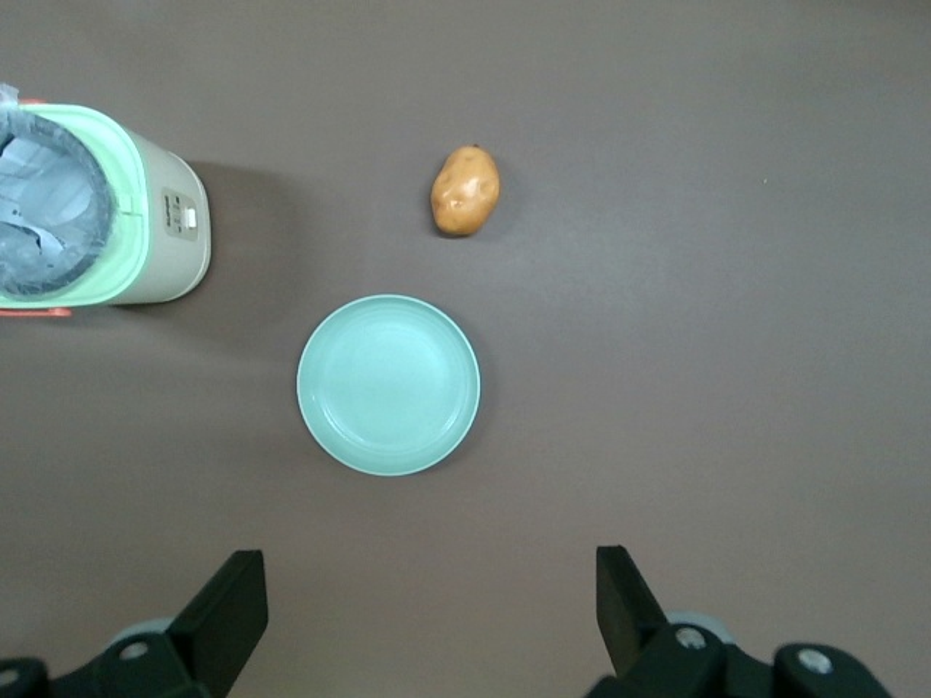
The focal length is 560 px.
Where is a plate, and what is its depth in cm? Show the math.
Location: (389, 381)
Opposite edges: (297, 385), (479, 385)
Apparent span = 479 - 297 = 182 px
True span ≈ 19.8 cm
Depth = focal length · true span / apparent span = 560 · 19.8 / 182 = 60.9 cm
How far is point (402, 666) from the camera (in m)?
0.659
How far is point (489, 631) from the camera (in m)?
0.658
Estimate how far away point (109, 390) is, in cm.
62.5
